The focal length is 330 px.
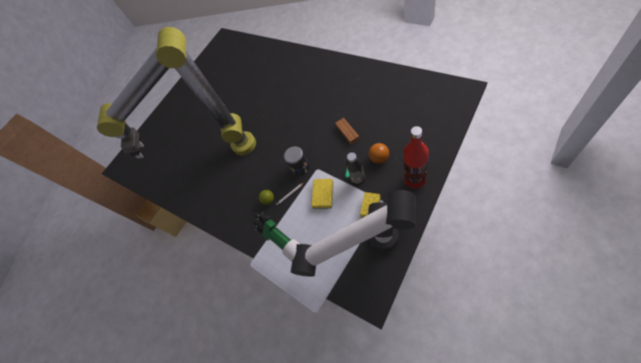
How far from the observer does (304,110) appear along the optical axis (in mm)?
1491

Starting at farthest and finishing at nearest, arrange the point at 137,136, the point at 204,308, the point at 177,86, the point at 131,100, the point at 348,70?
the point at 204,308, the point at 177,86, the point at 348,70, the point at 137,136, the point at 131,100

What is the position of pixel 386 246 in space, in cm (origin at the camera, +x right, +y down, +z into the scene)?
(21.7, 21.2, 109.6)

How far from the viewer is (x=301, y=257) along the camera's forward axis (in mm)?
1016

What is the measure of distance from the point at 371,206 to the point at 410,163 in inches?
7.75

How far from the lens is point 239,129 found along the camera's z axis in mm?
1343

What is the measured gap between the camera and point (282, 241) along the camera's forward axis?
106.5cm

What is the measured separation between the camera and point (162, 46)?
0.960 meters

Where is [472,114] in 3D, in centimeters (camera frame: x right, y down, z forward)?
(58.2, -25.7, 128.5)

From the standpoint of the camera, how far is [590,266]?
170.7cm

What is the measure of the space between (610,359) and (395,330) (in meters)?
0.955

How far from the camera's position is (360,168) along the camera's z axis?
1168mm

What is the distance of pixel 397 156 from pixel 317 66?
636 mm

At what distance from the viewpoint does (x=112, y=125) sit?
114.9cm

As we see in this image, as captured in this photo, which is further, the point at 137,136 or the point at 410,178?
the point at 137,136

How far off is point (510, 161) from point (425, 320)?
1.093m

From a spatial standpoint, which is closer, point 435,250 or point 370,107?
point 370,107

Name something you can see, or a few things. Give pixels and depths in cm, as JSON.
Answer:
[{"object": "sponge", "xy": [322, 193], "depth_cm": 124.7}, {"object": "bottle", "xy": [355, 169], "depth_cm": 116.0}, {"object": "ball", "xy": [266, 197], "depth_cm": 126.9}, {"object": "block", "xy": [347, 131], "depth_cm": 135.2}]
